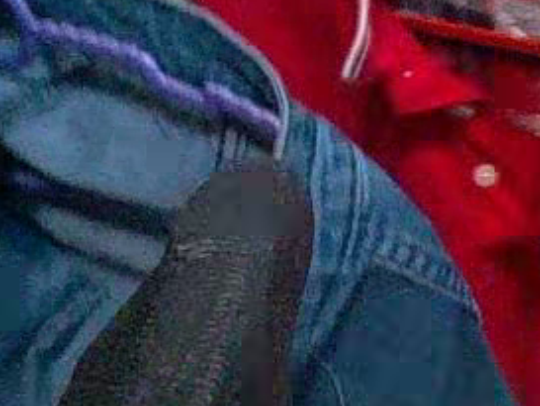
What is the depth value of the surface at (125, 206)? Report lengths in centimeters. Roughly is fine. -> Around 32 cm
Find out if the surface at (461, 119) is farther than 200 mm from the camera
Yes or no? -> Yes
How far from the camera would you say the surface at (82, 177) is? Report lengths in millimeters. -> Around 319 mm
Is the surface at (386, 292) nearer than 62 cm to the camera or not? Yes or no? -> Yes
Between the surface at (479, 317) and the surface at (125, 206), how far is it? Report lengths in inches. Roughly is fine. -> Around 6 in
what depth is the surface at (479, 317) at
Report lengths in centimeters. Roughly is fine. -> Around 31 cm
